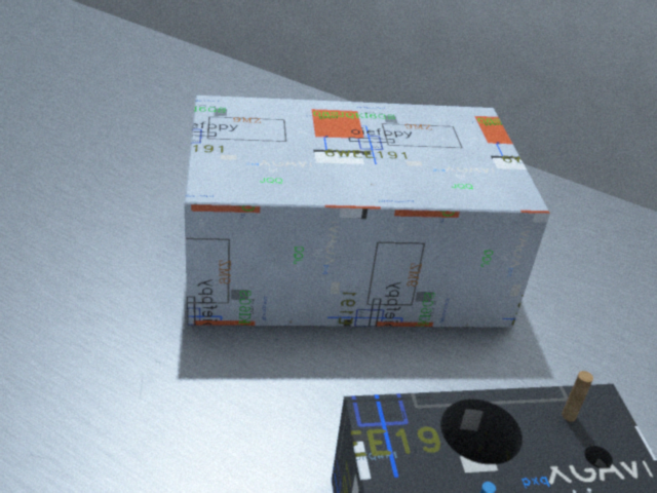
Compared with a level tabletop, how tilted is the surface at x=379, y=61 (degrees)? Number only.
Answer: 90
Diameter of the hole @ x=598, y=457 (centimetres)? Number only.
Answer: 1.1
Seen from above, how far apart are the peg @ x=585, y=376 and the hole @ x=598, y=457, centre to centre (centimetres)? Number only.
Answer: 2.2
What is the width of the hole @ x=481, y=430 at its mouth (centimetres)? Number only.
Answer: 3.4
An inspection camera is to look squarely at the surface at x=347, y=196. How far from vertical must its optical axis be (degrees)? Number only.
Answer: 0
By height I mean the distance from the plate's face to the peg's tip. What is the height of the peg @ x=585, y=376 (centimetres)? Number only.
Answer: 2.4
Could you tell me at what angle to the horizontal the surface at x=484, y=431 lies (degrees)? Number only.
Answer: 90
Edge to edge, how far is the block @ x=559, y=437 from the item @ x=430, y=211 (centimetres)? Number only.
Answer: 9.7
